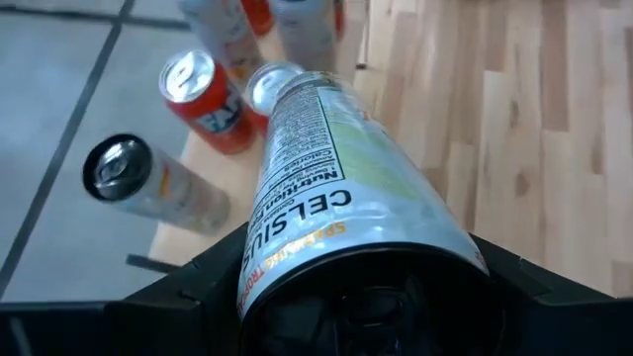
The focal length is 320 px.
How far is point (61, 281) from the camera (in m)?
1.410
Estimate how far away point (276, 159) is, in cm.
9.9
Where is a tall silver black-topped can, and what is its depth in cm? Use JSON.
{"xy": [135, 178], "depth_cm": 23.2}
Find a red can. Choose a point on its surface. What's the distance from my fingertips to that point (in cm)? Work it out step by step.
Where the fingertips would meet: pixel (348, 236), depth ≈ 11.0 cm
Red can: pixel (203, 98), depth ≈ 29.0 cm
Forward = object depth - fingertip depth = 29.0 - 11.0 = 18.0 cm
Right of the fingertips ≈ -11.5 cm
Down from the fingertips ≈ -9.4 cm
Distance = √(forward² + right² + down²) = √(18.0² + (-11.5)² + (-9.4)²) = 23.3 cm
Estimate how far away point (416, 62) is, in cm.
58.0
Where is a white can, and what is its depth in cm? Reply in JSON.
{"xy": [304, 16], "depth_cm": 28.0}
